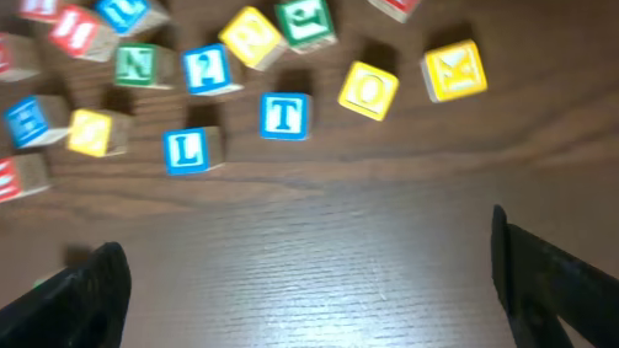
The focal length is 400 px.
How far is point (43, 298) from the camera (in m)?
0.071
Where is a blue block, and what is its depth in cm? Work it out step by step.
Location: (283, 106)
Edges: (261, 115), (308, 117)
Apparent span = √((308 - 261)² + (117 - 115)²) = 47 px
Real span ≈ 3.1 cm
Distance = focal length · real span / apparent span = 400 · 3.1 / 47 = 26.4 cm
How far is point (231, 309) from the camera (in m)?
0.306
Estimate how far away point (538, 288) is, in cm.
7.8
